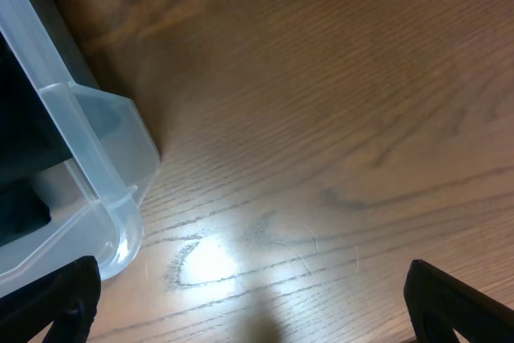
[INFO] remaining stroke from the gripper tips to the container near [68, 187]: 16.9 centimetres
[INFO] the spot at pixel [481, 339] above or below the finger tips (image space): below
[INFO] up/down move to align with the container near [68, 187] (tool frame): down: 5.6 centimetres
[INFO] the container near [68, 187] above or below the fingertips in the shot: above
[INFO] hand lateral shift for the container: left: 16.5 centimetres
